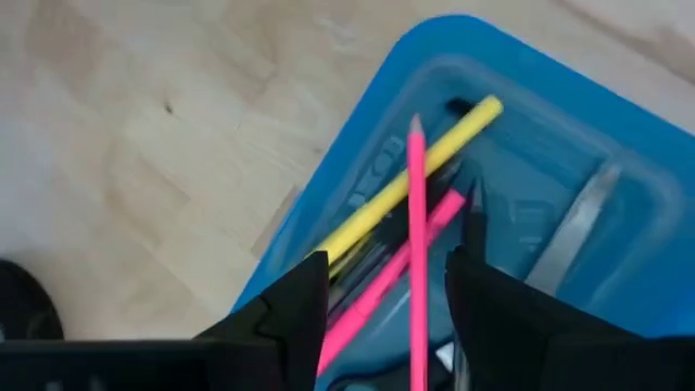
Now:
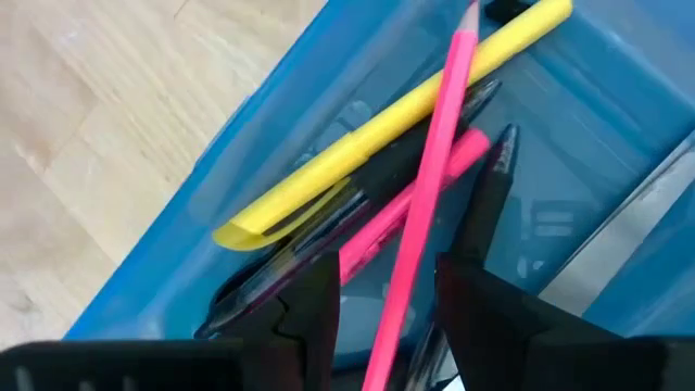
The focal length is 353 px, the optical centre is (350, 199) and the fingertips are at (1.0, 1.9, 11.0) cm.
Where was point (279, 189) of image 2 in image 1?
[328, 241]
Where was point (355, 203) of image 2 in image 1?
[377, 249]
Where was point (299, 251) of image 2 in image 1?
[344, 285]
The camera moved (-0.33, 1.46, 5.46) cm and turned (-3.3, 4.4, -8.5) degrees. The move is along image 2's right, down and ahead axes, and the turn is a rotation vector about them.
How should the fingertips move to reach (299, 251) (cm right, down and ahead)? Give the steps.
In image 1: (344, 285)
Lens distortion: small
Corrected for the turn = (344, 285) rotated by (3.3, -4.4, 8.5) degrees = (306, 260)
Parallax in y = 260 - 251 = 9 px, too small to triangulate
Depth ≈ 12.0 cm
Right of the camera = (x - centre x) * depth / focal length = (299 - 350) * 12.0 / 353 = -1.7 cm
Down from the camera = (y - centre y) * depth / focal length = (251 - 199) * 12.0 / 353 = 1.8 cm
Offset = (right, down, depth) - fingertips = (-1.7, 1.8, 12.0) - (1.0, 1.9, 11.0) = (-2.7, -0.1, 1.0) cm
Between the fingers? maybe
